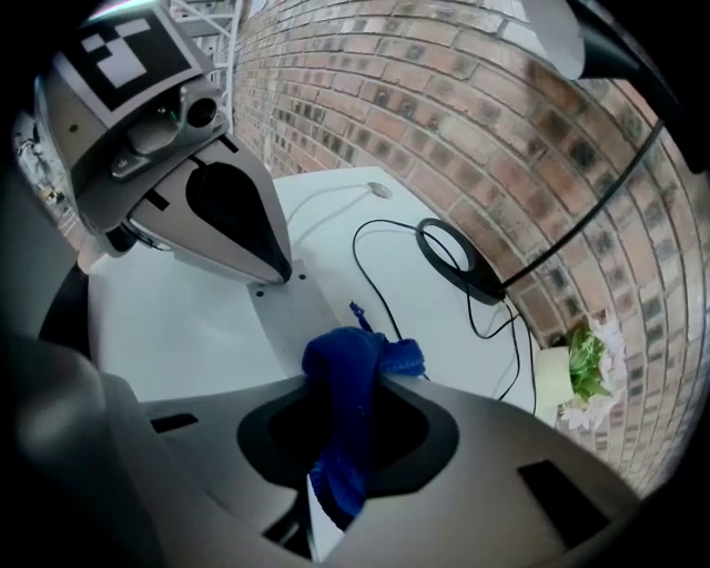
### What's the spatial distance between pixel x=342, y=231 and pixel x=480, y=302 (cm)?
26.1 centimeters

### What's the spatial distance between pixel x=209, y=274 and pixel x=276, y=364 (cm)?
11.9 centimeters

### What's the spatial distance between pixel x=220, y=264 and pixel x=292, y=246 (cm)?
11.6 centimeters

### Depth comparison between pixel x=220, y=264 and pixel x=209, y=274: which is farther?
pixel x=209, y=274

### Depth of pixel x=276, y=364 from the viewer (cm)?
13.0 centimeters

